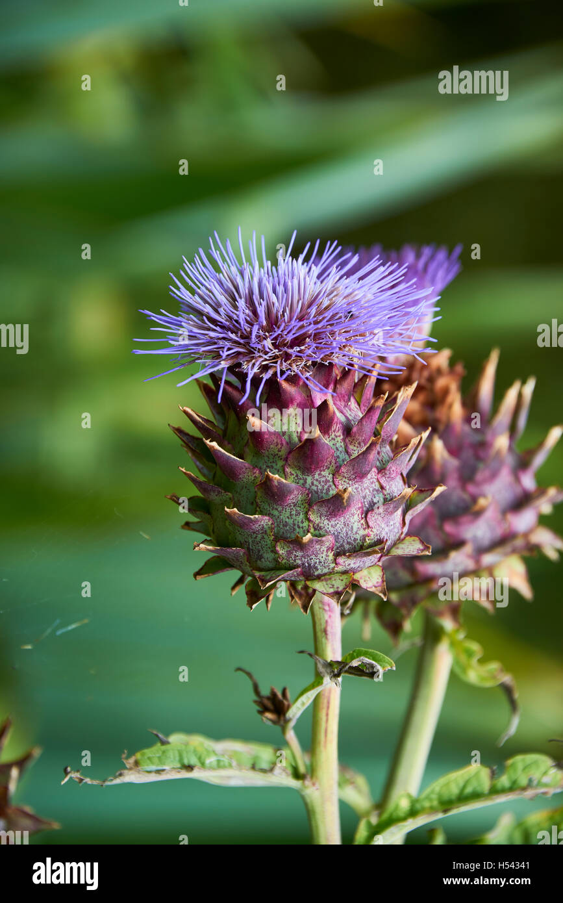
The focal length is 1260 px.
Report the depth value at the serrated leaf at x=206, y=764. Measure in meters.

0.35 m

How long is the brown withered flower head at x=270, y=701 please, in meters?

0.02 m

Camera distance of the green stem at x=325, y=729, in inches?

14 in

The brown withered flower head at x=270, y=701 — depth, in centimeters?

35 cm

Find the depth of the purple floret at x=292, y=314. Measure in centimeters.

35 cm

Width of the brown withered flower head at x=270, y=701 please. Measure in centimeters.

1 cm

